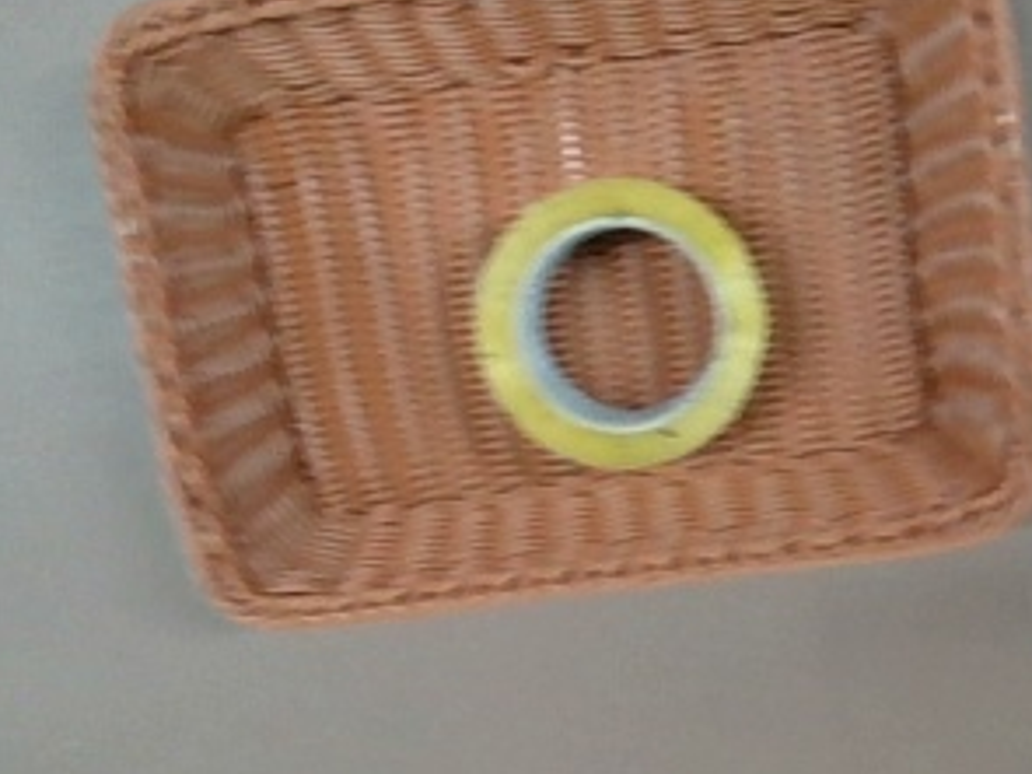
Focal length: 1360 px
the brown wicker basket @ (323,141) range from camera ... 56.4 cm
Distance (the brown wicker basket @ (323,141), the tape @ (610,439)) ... 17.7 cm
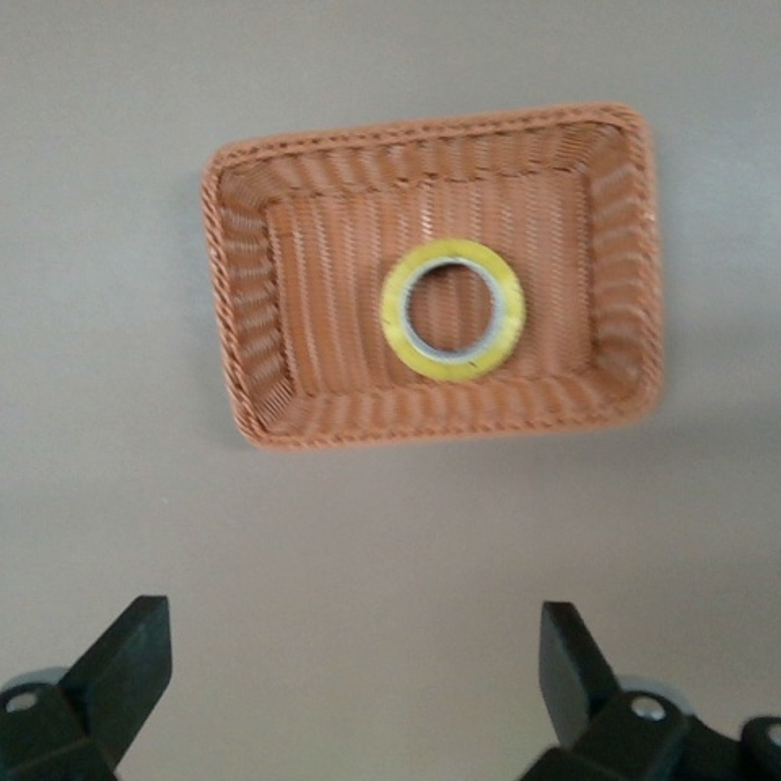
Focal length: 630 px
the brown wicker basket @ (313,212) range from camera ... 54.1 cm
